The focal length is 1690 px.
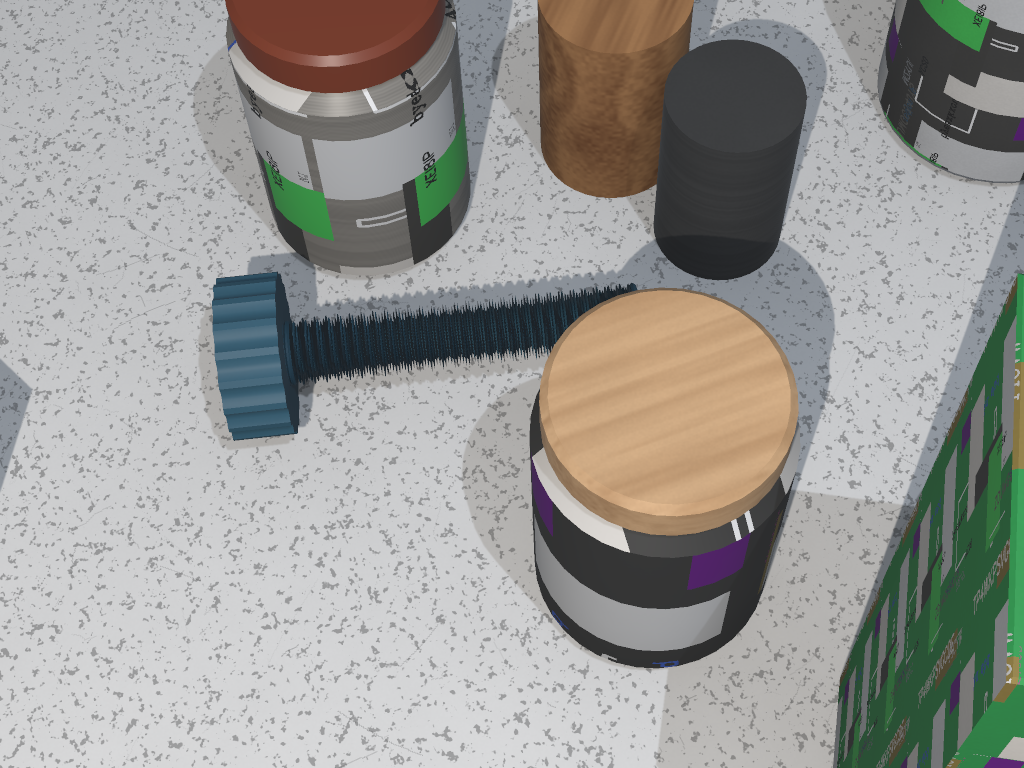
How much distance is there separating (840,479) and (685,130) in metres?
0.112

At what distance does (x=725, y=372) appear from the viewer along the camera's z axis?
397 mm

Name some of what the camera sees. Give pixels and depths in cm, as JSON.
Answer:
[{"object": "jar", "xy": [660, 474], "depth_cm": 38.5}, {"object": "cylinder", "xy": [727, 157], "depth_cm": 47.6}]

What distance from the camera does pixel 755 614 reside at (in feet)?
1.572

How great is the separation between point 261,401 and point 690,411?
0.459 ft

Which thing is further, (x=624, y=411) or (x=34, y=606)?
(x=34, y=606)

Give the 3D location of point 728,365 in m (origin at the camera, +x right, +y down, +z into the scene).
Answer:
(0.051, -0.004, 0.398)

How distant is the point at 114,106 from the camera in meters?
0.571

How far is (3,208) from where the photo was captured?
553mm

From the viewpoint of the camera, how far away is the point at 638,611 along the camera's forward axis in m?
0.429

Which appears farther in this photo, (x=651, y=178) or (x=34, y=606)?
(x=651, y=178)

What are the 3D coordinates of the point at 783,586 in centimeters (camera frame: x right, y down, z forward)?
(7.7, 5.8, 48.3)

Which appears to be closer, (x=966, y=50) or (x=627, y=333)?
(x=627, y=333)

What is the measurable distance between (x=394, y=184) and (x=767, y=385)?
146mm

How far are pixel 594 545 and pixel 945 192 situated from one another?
0.211 m

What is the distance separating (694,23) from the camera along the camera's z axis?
22.90 inches

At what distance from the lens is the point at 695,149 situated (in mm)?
478

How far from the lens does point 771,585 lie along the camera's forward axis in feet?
1.585
